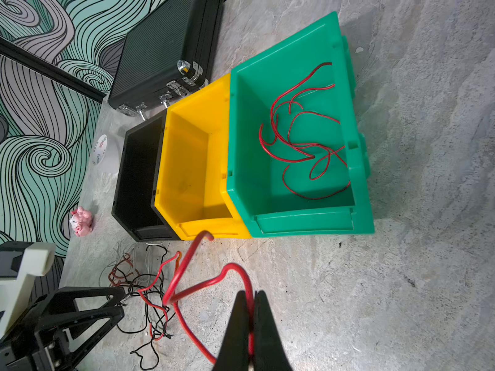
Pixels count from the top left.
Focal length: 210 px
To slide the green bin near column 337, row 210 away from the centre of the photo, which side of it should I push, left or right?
left
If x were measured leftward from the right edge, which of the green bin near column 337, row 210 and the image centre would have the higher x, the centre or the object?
the centre
